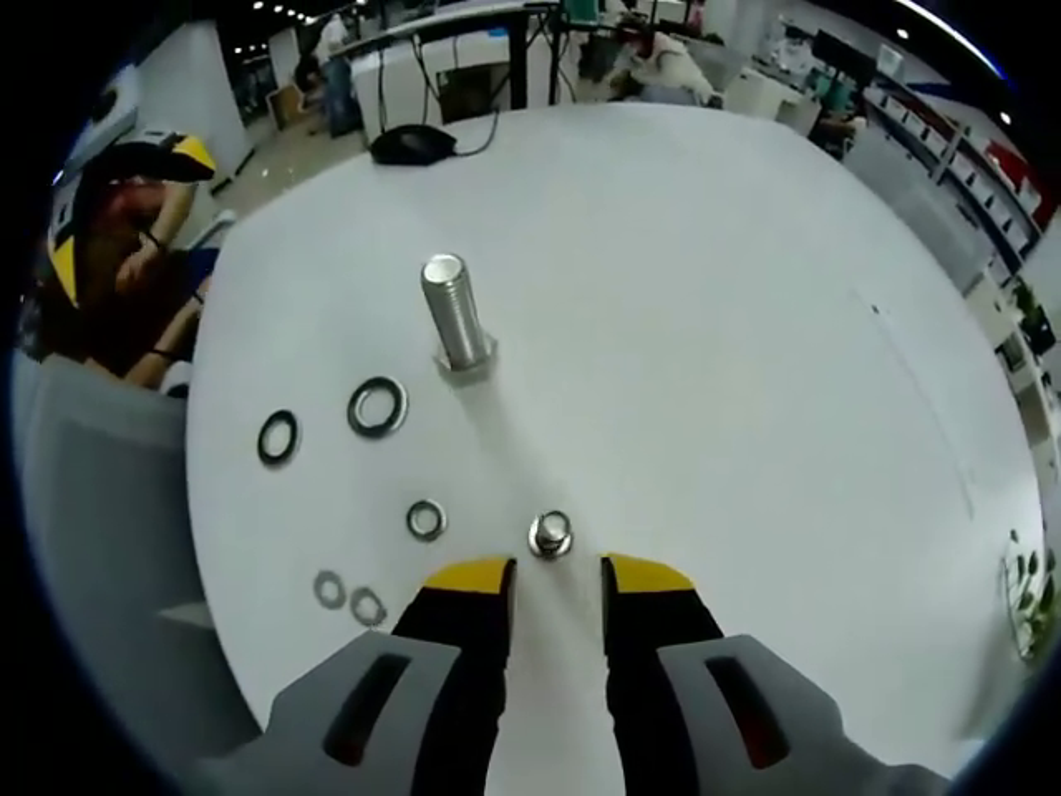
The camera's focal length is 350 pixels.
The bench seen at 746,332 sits 20 cm from the camera.
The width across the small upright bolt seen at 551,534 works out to 2 cm.
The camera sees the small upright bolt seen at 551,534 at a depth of 15 cm.
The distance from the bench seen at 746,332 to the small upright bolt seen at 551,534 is 17 cm.
